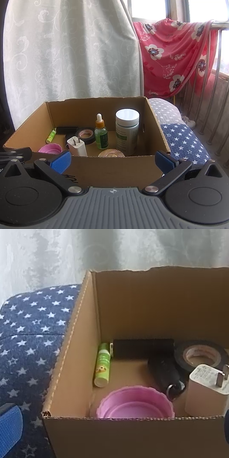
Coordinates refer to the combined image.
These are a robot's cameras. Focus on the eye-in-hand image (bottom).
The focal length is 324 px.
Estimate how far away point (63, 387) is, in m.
0.223
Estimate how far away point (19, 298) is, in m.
0.540
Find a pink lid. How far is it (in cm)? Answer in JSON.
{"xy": [134, 402], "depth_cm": 31.3}
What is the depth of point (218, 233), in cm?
110.9
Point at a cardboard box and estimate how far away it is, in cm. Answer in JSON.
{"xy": [135, 449], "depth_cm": 19.2}
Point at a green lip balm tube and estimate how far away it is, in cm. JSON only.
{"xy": [103, 364], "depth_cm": 36.4}
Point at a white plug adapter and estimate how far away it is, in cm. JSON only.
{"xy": [209, 389], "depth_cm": 27.9}
